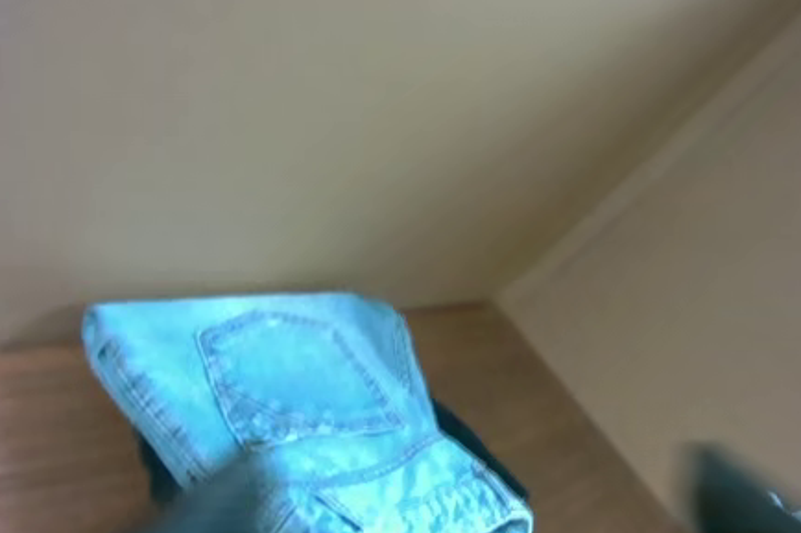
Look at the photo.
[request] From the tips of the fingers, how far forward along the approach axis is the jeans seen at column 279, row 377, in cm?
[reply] Roughly 25.6 centimeters.
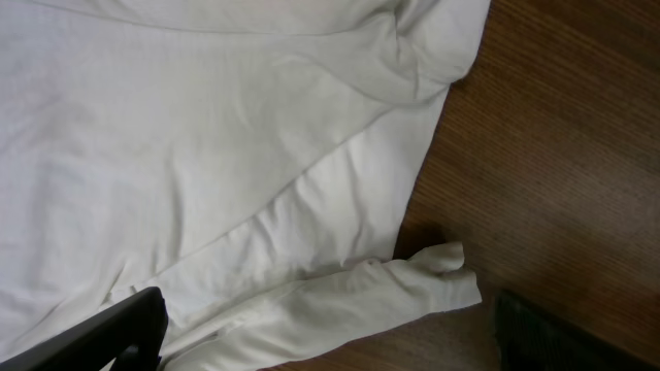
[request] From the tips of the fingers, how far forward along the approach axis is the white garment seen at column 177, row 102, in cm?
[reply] Roughly 8.1 centimeters.
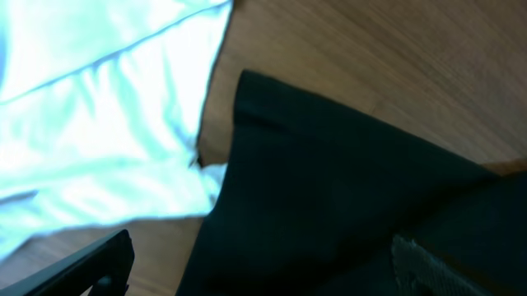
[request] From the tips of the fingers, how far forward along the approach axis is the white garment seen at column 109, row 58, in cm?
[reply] Roughly 12.1 centimeters.
